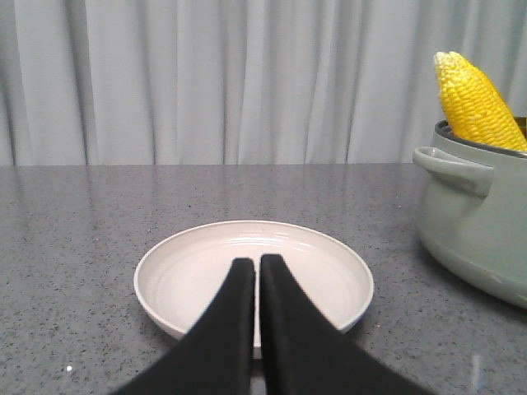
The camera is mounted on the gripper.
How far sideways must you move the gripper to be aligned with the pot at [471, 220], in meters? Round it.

0.18 meters right.

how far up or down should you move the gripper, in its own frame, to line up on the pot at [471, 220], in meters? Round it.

0.08 meters down.

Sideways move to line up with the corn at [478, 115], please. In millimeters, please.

201 millimeters right.

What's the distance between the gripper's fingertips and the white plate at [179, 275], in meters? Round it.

Approximately 0.27 meters.

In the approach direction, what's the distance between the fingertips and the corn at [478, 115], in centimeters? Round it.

Approximately 25 centimeters.

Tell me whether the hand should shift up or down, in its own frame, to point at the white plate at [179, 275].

Down.

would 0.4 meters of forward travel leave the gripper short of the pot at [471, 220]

No.

